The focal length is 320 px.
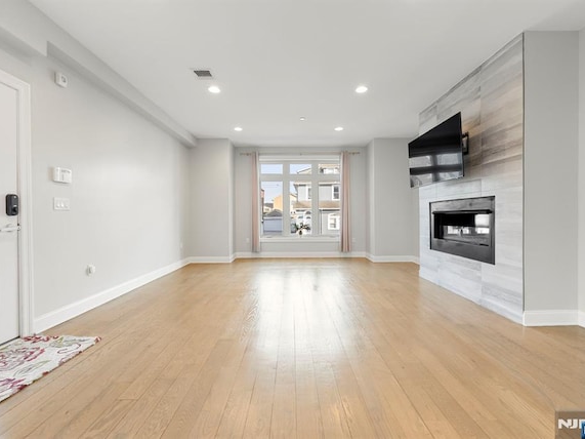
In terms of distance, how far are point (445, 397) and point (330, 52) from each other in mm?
3135

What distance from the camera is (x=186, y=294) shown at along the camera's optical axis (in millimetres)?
4173

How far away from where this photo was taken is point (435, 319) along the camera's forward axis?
10.2 ft

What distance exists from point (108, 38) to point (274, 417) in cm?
347

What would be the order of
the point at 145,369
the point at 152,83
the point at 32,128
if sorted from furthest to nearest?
the point at 152,83 → the point at 32,128 → the point at 145,369

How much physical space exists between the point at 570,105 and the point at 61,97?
188 inches

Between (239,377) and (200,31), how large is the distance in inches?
113

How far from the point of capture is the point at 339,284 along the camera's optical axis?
15.6ft

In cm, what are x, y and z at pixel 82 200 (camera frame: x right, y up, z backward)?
(-223, 20, -340)

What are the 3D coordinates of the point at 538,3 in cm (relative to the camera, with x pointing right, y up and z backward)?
(195, 171, -255)

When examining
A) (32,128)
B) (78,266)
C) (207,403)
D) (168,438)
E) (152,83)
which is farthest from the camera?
(152,83)

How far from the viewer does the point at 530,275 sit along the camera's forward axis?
9.65 ft

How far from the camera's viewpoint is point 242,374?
6.57 ft

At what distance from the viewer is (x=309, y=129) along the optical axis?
6360 mm

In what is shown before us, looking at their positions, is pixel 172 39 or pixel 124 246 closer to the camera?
pixel 172 39

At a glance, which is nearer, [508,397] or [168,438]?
[168,438]

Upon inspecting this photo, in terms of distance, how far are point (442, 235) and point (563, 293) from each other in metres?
1.69

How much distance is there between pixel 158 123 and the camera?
206 inches

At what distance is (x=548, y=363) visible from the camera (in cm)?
215

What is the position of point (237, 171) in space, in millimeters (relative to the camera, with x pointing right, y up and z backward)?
(-1376, 1182, -7958)

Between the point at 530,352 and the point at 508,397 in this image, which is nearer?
the point at 508,397

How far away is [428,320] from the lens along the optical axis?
307cm

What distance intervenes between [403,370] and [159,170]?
4891 millimetres
